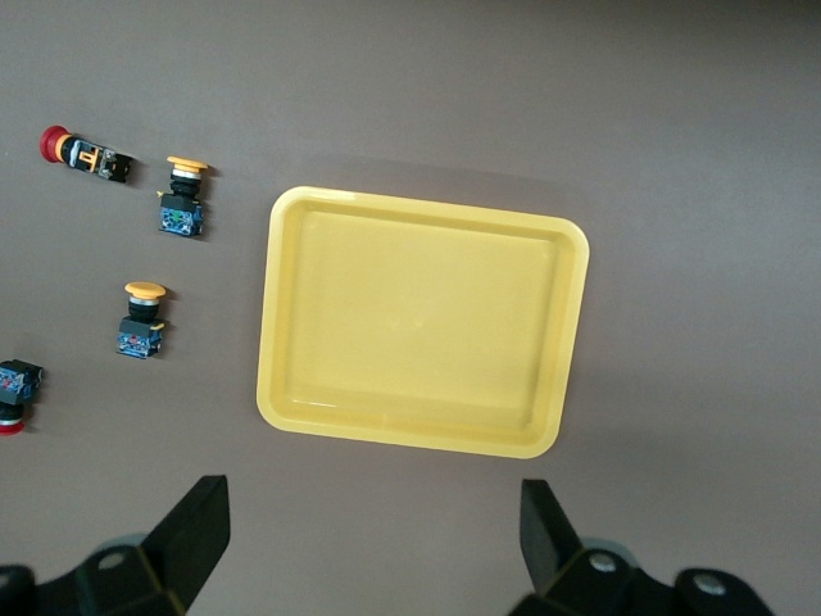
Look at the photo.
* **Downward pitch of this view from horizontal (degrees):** 81
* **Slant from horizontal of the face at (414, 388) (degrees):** 0
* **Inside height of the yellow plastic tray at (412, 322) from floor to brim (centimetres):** 2.5
